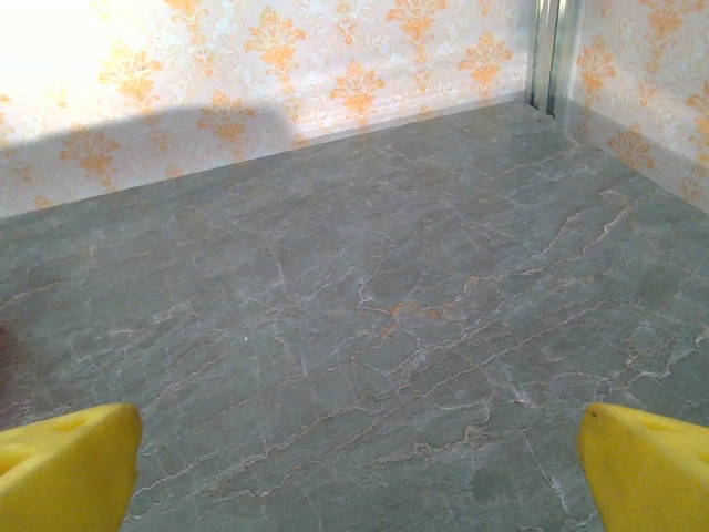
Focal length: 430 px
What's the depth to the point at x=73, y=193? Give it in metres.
The point at x=73, y=193 sits about 0.463 meters away.
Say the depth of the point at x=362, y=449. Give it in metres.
It's roughly 0.186 meters from the lens.
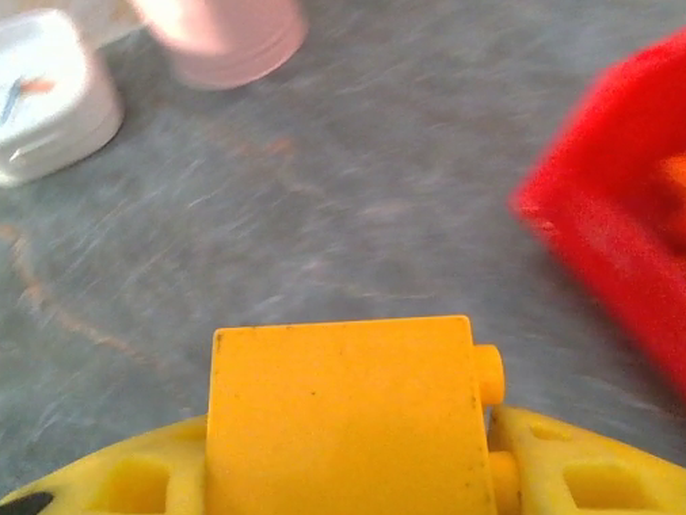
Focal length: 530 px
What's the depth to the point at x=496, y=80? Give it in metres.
The point at x=496, y=80 sits about 0.295 meters away.
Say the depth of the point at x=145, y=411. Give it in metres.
It's roughly 0.237 meters from the lens.
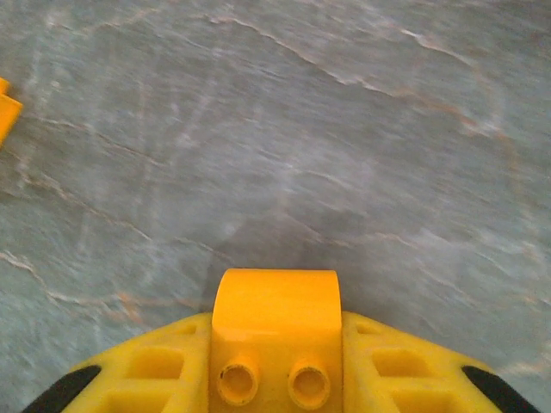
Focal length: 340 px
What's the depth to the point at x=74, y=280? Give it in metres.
The point at x=74, y=280 sits about 0.108 meters away.
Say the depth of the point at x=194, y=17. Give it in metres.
It's roughly 0.115 meters from the lens.
